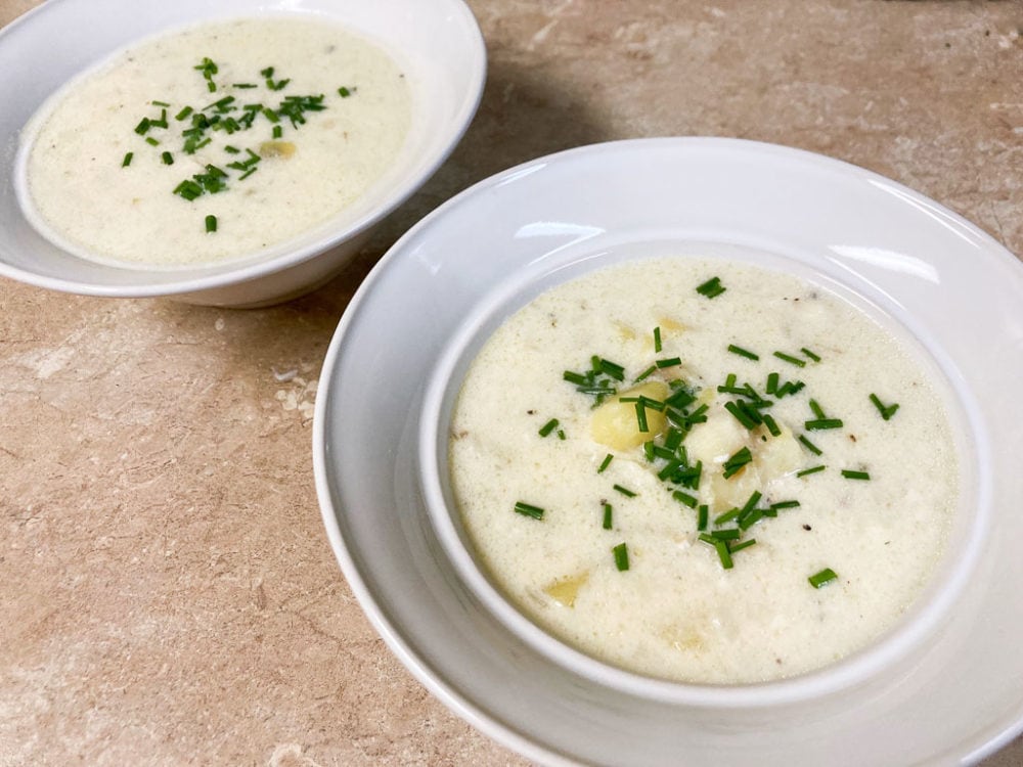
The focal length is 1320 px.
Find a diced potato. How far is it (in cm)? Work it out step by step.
Position in the image: (626, 419)
Edges: (595, 440), (667, 392)
Span in pixels = sqrt((667 - 595)^2 + (440 - 392)^2) = 87 px
True span ≈ 2.5 cm
Depth = focal length * true span / span in pixels = 1320 * 2.5 / 87 = 37.9 cm
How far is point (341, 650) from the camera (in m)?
0.387
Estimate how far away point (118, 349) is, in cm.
47.5
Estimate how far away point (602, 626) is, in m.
0.349
